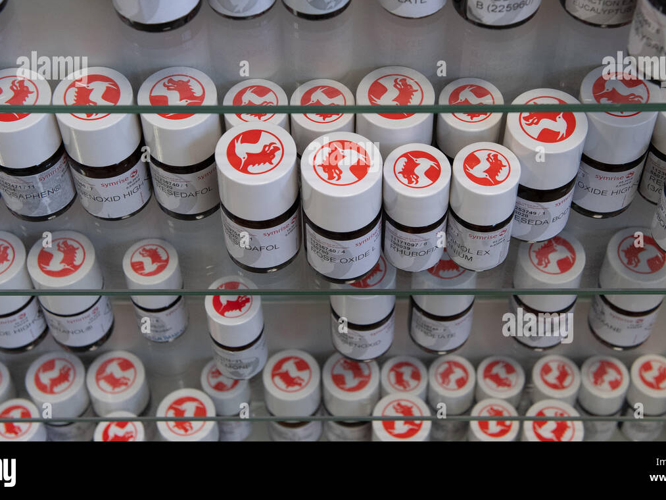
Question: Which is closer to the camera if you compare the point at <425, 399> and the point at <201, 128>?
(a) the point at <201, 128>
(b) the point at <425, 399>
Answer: a

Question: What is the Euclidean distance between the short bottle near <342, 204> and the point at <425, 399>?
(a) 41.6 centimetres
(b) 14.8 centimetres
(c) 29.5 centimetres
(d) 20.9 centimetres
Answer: d

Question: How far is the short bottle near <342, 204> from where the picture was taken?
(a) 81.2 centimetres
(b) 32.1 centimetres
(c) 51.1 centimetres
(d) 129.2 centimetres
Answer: c

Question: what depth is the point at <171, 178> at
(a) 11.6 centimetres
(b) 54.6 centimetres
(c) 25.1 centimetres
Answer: b

